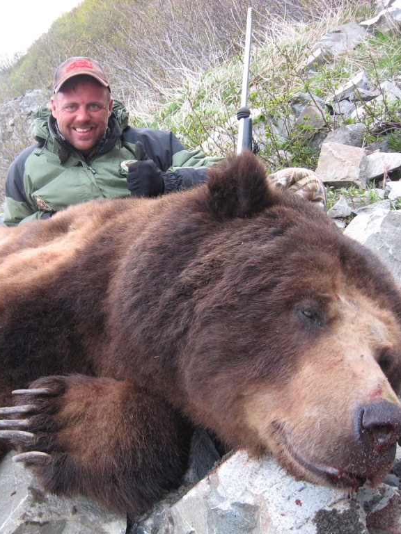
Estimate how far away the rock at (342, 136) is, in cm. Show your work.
Edge pixels: (325, 137), (362, 142)
True size: about 32.0 cm
Size in the image = sqrt((362 - 325)^2 + (142 - 137)^2) = 37 px
Focal length: about 530 px
Distance = focal length * true size / size in the image = 530 * 32.0 / 37 = 458.4 cm
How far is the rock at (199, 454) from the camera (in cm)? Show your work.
Edge pixels: (202, 429), (191, 486)
True size: about 21.3 cm
Size in the image = sqrt((202 - 191)^2 + (486 - 429)^2) = 58 px
Distance = focal length * true size / size in the image = 530 * 21.3 / 58 = 194.6 cm
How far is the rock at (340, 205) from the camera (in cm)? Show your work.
Edge pixels: (345, 197), (329, 216)
True size: about 16.4 cm
Size in the image = sqrt((345 - 329)^2 + (216 - 197)^2) = 25 px
Distance = focal length * true size / size in the image = 530 * 16.4 / 25 = 347.7 cm
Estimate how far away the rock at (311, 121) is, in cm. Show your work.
Edge pixels: (297, 125), (319, 107)
True size: about 25.2 cm
Size in the image = sqrt((319 - 297)^2 + (125 - 107)^2) = 28 px
Distance = focal length * true size / size in the image = 530 * 25.2 / 28 = 477.0 cm
